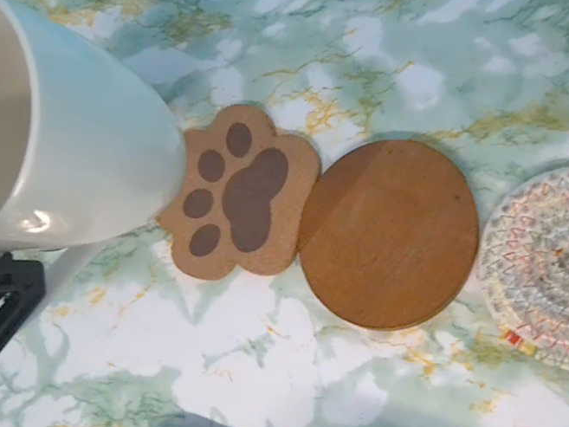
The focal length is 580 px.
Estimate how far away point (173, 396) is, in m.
0.38
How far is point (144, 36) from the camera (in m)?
0.46
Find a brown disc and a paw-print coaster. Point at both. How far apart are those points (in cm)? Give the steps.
Brown disc: at (391, 224), depth ≈ 34.9 cm
Paw-print coaster: at (229, 220), depth ≈ 39.3 cm
Gap in the image plane ≈ 10.2 cm
Depth gap = 39.3 - 34.9 = 4.4 cm
Straight-line distance = √(gap in the image plane² + depth gap²) = √(10.2² + 4.4²) = 11.1 cm
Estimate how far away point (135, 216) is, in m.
0.24
